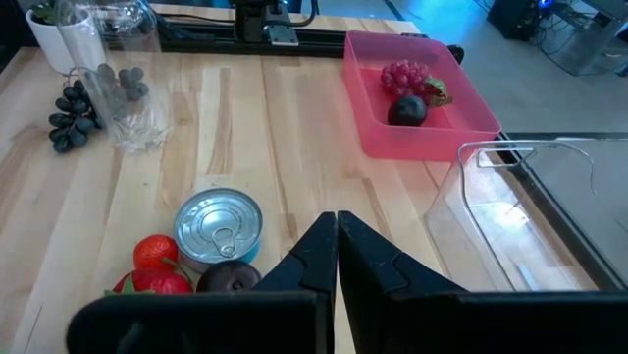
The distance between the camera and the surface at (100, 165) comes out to 0.375 m.
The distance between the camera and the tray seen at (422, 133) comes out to 0.415 m.
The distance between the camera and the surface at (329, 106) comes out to 0.515 m.
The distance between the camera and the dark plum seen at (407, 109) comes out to 0.460 m.
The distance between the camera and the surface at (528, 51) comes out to 2.888 m.
